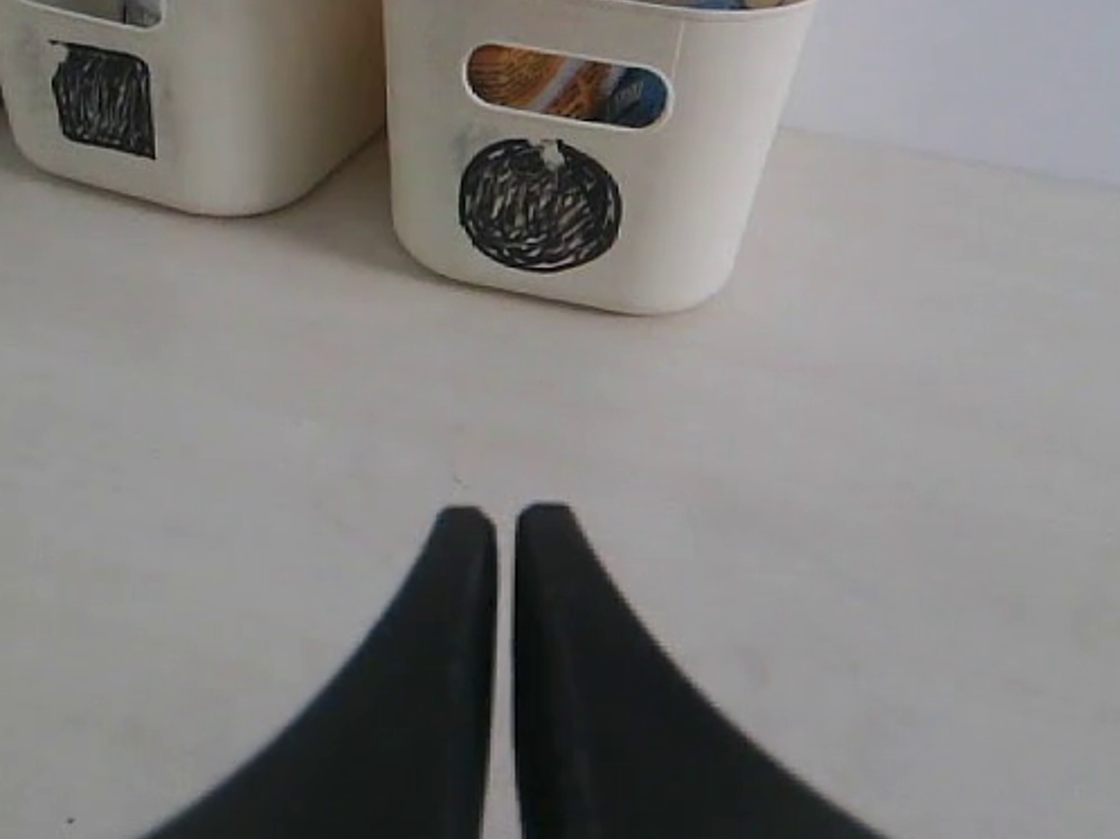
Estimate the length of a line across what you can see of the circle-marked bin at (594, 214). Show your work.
Actual size ≈ 15.8 cm
Opposite edges: (388, 51), (786, 98)
Size in pixels = √((786 − 388)² + (98 − 51)²) = 401 px
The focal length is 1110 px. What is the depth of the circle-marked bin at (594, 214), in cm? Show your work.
Distance = focal length × actual size ÷ size in pixels = 1110 × 15.8 ÷ 401 = 43.7 cm
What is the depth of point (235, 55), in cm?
46.4
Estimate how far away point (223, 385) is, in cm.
42.2
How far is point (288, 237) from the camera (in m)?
0.512
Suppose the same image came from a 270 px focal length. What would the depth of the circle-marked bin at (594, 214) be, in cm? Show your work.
Distance = focal length × actual size ÷ size in pixels = 270 × 15.8 ÷ 401 = 10.6 cm
